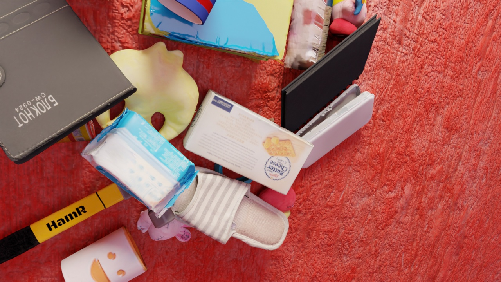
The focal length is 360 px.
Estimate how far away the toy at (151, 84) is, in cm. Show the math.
Edge pixels: (147, 48), (173, 138)
Real size ≈ 14.4 cm
Size in the image = √((173 - 147)² + (138 - 48)²) = 94 px
Distance from the camera = focal length × real size / size in the image = 360 × 14.4 / 94 = 55.1 cm
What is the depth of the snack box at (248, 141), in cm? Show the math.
Edge pixels: (194, 117), (300, 170)
Real size ≈ 20.9 cm
Size in the image = √((300 - 194)² + (170 - 117)²) = 119 px
Distance from the camera = focal length × real size / size in the image = 360 × 20.9 / 119 = 63.2 cm
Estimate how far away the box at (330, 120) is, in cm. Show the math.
Edge pixels: (303, 165), (373, 105)
Real size ≈ 19.4 cm
Size in the image = √((373 - 303)² + (165 - 105)²) = 92 px
Distance from the camera = focal length × real size / size in the image = 360 × 19.4 / 92 = 75.9 cm
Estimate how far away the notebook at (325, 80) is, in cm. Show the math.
Edge pixels: (281, 104), (380, 19)
Real size ≈ 24.8 cm
Size in the image = √((380 - 281)² + (104 - 19)²) = 130 px
Distance from the camera = focal length × real size / size in the image = 360 × 24.8 / 130 = 68.7 cm
